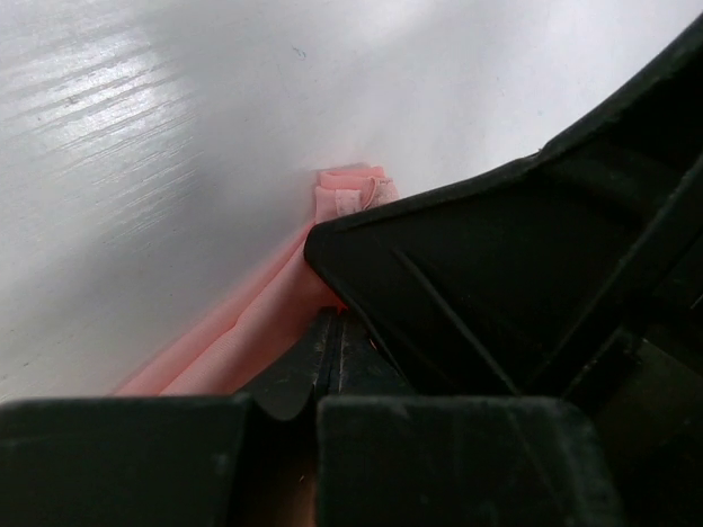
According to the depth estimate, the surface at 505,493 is 3 cm from the camera.
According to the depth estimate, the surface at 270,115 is 13 cm from the camera.
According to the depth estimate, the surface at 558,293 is 8 cm from the camera.
